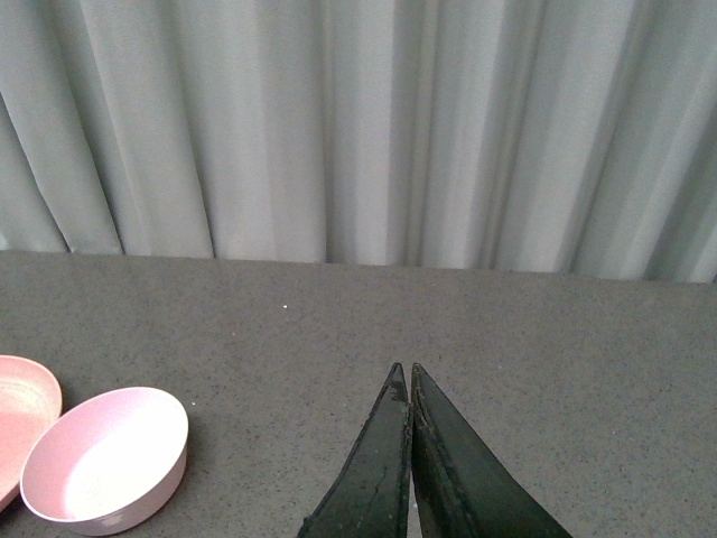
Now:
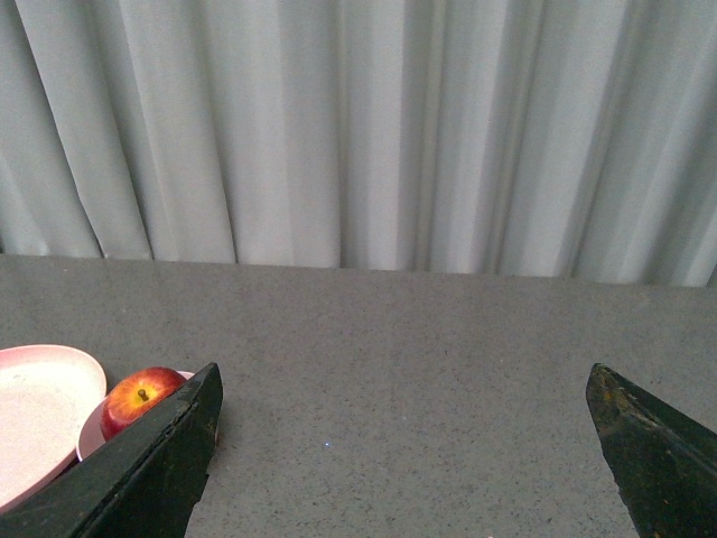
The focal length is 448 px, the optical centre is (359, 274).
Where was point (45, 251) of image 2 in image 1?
[4, 245]
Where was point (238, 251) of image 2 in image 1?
[215, 244]
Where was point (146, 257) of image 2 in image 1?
[115, 251]
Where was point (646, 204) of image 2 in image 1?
[653, 195]
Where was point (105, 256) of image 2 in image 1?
[71, 250]
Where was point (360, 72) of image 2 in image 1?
[346, 49]
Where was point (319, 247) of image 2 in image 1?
[303, 240]
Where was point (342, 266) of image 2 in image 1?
[328, 260]
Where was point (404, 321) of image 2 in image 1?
[395, 322]
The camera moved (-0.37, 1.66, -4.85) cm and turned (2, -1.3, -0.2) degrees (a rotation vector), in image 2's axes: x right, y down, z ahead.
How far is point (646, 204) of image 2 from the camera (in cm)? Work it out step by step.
Same point in image 1: (653, 195)
Lens distortion: small
With the camera's turn undone = (653, 195) rotated by (-2, 1.3, 0.2) degrees = (666, 211)
Parallax in x = 666 − 646 = 20 px
Pixels from centre = 666 − 359 = 307 px
Depth = (focal length × move right − pixels from centre × move ahead) / parallax = (448 × (-0.37) − 307 × (-4.85)) / 20 = (-165.76 − (-1488.95)) / 20 = 1323.19 / 20 = 66.2 cm
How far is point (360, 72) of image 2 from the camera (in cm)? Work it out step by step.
Same point in image 1: (346, 49)
Lens distortion: small
With the camera's turn undone = (346, 49) rotated by (-2, 1.3, 0.2) degrees = (357, 68)
Parallax in y = 68 − 72 = -4 px, too small to triangulate
Estimated depth ≈ 60.4 cm
